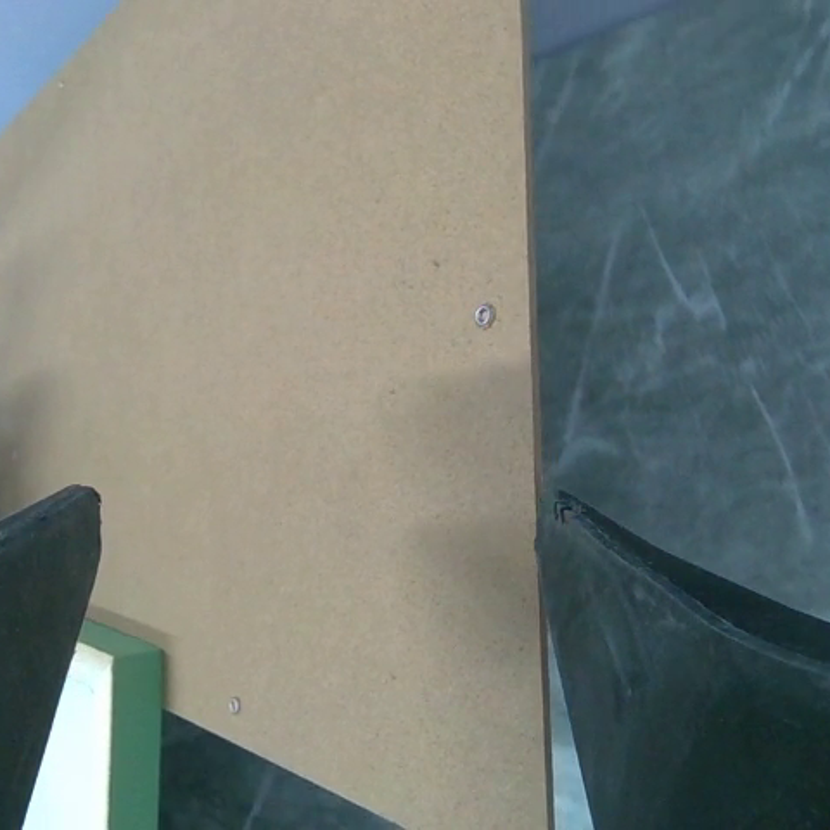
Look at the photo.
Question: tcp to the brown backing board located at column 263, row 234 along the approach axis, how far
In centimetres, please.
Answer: Projected onto the approach axis, the distance from the fingertips to the brown backing board comes to 11.1 cm.

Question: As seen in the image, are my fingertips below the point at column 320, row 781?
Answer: No.

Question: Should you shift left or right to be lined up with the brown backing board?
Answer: Compared with the jaws, the brown backing board is off to the left.

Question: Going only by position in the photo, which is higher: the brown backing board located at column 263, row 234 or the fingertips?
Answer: In the photo, the brown backing board located at column 263, row 234 appears higher than the fingertips.

